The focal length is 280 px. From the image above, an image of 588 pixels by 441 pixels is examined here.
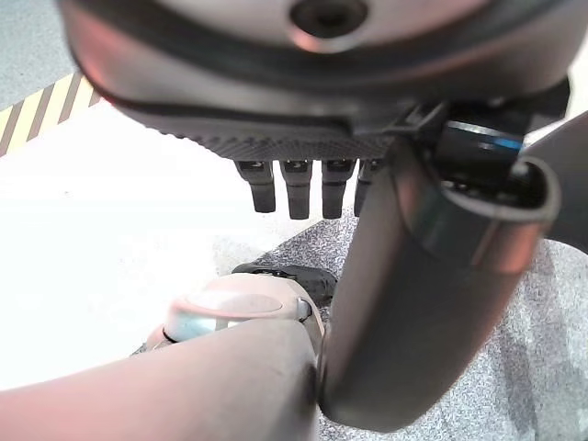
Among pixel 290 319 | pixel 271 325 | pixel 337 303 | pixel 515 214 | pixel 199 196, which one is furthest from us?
pixel 199 196

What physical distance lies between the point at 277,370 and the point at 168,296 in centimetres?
46.3

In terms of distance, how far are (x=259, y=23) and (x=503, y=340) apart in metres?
0.686

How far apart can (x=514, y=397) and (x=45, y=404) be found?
28.28 inches

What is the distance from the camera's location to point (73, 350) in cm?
47.2

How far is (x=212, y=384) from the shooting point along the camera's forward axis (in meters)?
0.082

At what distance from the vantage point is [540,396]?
54.3 cm

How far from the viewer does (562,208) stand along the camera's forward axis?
0.281m

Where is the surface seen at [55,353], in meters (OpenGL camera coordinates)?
(-0.425, -0.203, -0.468)

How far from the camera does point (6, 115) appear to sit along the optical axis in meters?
0.526

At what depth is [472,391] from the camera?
52.6 cm

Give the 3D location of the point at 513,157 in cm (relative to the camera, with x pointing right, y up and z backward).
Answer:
(3.7, 1.4, -5.0)

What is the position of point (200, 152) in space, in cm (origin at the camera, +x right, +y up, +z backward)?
(-20.8, 15.6, -54.5)

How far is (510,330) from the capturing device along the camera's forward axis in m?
0.554

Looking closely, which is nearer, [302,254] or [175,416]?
[175,416]

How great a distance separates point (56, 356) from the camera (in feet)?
1.534

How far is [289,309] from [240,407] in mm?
138

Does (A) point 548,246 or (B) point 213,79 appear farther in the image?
(A) point 548,246

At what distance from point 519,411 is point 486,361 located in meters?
0.114

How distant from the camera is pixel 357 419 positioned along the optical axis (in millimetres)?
99

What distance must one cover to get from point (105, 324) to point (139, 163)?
295 mm

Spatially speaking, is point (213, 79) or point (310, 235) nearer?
point (213, 79)

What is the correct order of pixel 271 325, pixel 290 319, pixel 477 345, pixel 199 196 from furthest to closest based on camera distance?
pixel 199 196, pixel 290 319, pixel 271 325, pixel 477 345
